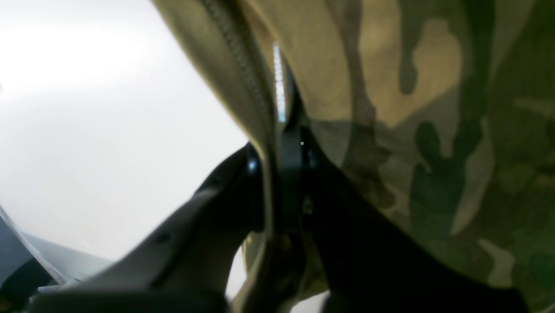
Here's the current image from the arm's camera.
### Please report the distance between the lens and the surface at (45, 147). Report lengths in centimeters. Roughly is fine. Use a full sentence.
The depth of the surface at (45, 147) is 31cm.

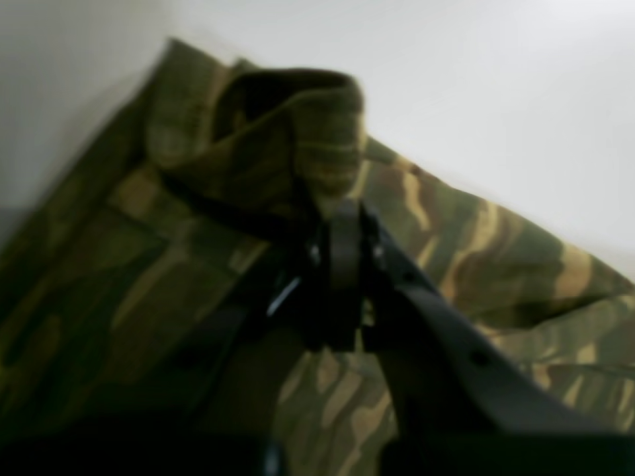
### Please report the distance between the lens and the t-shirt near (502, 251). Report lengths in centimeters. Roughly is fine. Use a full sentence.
The depth of the t-shirt near (502, 251) is 19cm.

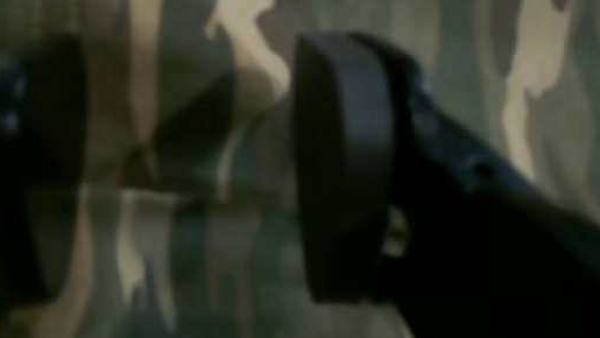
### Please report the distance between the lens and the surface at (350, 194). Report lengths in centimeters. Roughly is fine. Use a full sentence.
The depth of the surface at (350, 194) is 9cm.

